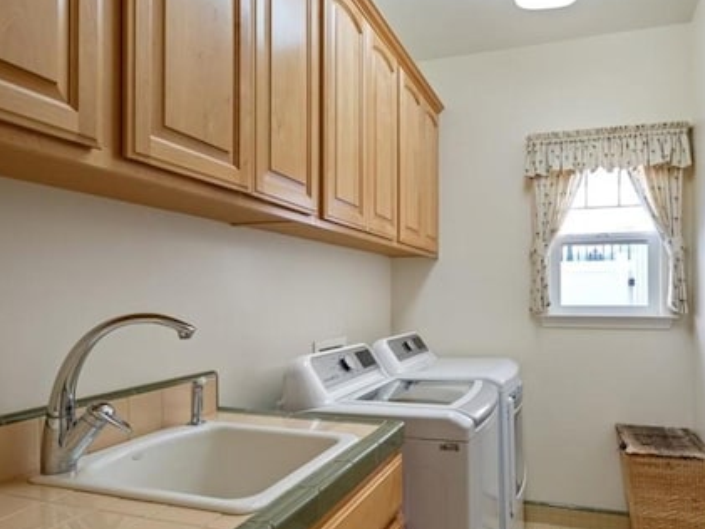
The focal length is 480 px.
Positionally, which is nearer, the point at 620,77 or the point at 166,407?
the point at 166,407

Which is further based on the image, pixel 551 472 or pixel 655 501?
pixel 551 472

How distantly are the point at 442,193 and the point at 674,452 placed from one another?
1.82 metres

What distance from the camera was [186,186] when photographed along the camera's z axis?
110 centimetres

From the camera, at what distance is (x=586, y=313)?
2475 millimetres

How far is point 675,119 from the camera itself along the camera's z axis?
2.35 meters

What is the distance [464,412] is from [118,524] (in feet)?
3.36

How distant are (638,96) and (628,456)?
6.10ft

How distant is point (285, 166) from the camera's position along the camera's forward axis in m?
1.39

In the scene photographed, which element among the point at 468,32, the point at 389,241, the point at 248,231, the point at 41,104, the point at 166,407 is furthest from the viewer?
the point at 468,32

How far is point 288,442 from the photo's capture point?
1215 mm

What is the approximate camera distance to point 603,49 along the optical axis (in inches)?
99.5

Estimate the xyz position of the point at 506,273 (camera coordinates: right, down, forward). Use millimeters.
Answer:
(899, 56, 2656)

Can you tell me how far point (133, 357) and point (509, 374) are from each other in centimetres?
155

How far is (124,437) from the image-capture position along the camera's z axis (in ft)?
3.92

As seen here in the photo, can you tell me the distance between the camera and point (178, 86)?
1042 mm

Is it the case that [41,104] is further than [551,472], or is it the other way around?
[551,472]

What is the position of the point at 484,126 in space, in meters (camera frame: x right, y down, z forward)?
(0.79, -0.81, 2.79)

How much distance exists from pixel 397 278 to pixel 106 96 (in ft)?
7.19

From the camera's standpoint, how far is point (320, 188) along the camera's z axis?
1580 millimetres

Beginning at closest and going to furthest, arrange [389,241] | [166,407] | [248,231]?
[166,407]
[248,231]
[389,241]

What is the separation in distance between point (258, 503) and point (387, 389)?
3.90ft

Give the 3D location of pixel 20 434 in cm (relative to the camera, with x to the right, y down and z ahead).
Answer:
(-64, 34, 101)
